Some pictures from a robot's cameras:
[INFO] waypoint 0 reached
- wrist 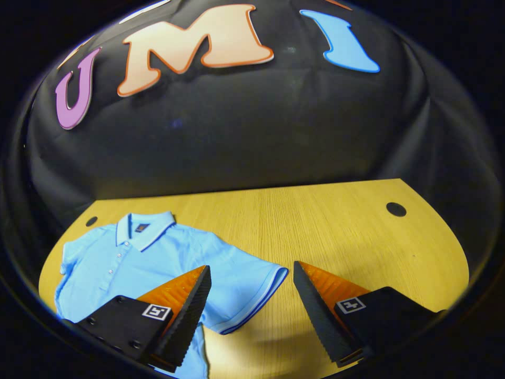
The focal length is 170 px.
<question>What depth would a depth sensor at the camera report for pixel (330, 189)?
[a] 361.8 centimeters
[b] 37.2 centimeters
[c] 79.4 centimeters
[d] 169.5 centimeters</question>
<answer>b</answer>
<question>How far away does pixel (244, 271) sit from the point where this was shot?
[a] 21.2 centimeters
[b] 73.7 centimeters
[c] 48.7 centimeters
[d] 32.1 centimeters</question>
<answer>a</answer>
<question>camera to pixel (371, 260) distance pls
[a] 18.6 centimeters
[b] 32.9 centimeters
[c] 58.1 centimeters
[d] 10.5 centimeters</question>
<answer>a</answer>
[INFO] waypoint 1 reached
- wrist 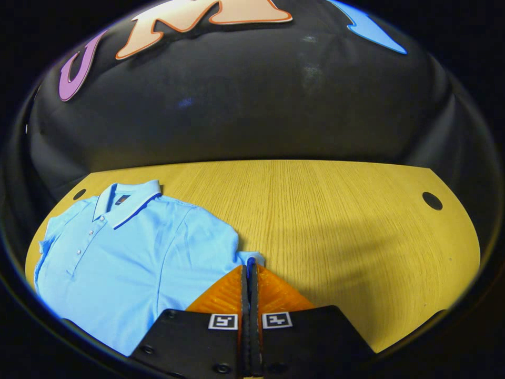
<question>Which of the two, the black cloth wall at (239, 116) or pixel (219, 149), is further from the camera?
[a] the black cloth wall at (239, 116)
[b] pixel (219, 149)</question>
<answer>b</answer>
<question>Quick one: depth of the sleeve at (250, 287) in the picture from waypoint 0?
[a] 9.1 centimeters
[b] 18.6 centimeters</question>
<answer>b</answer>
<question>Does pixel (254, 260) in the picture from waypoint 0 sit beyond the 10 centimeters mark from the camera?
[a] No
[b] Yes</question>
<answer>b</answer>
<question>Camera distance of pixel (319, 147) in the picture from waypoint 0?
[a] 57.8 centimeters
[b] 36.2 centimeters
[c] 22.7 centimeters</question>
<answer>b</answer>
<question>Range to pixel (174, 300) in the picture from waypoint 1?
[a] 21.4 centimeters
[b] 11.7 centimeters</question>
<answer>b</answer>
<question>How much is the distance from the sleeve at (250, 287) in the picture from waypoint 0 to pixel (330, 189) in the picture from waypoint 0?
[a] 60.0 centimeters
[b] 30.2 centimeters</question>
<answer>b</answer>
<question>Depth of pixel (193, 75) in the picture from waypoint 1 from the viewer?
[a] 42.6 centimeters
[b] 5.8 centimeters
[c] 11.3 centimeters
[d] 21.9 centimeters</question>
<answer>d</answer>
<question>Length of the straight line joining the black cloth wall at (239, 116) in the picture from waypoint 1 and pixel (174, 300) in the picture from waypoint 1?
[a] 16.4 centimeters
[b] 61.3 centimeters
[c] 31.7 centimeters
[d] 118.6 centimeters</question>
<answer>c</answer>
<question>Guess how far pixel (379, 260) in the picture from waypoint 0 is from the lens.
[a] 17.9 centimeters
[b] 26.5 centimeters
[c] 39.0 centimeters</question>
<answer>a</answer>
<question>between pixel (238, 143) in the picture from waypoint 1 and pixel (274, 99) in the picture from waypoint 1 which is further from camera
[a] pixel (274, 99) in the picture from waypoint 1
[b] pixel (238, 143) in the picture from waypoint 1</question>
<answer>b</answer>
